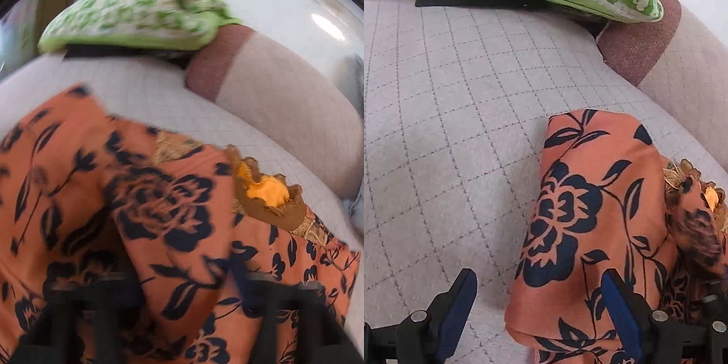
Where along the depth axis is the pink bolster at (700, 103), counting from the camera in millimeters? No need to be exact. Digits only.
368

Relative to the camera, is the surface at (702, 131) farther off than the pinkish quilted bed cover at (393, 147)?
yes

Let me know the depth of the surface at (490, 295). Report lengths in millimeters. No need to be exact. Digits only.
128

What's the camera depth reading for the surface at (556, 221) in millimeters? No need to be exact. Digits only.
134

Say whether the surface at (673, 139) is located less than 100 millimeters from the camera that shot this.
no

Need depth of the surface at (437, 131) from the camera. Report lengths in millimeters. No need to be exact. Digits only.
161

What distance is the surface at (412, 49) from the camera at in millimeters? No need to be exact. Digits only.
187

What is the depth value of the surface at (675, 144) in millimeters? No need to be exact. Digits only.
334

